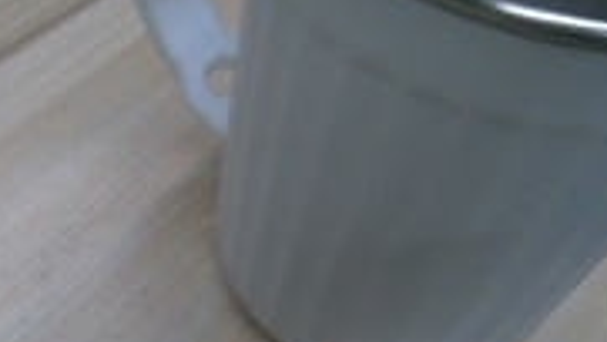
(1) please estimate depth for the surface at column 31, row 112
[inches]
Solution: Approximately 8.4 inches.
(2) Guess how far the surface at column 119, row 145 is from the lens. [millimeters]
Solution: Depth: 210 millimeters.
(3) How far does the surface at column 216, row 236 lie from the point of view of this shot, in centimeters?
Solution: About 19.3 centimeters.
